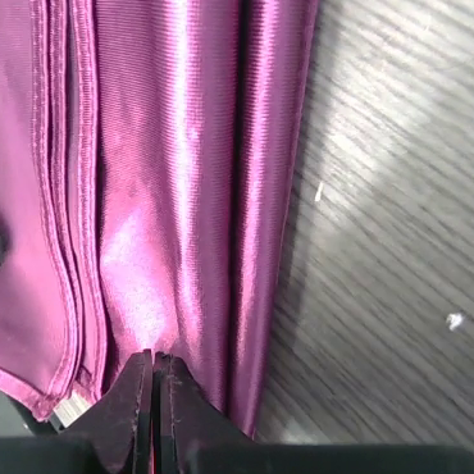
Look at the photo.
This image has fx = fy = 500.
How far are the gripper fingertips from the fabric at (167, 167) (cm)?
6.1 cm
